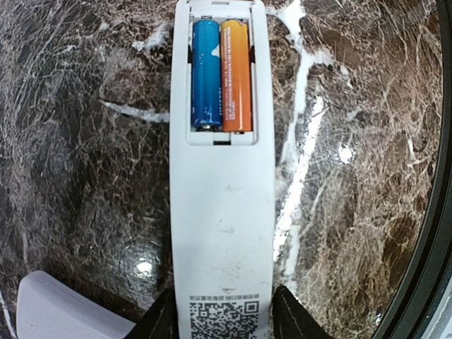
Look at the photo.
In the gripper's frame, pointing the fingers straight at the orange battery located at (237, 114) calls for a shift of 0.1in to the right and 2.8in up.
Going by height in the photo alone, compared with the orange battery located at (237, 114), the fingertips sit lower.
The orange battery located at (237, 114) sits 2.9in from the gripper's fingertips.
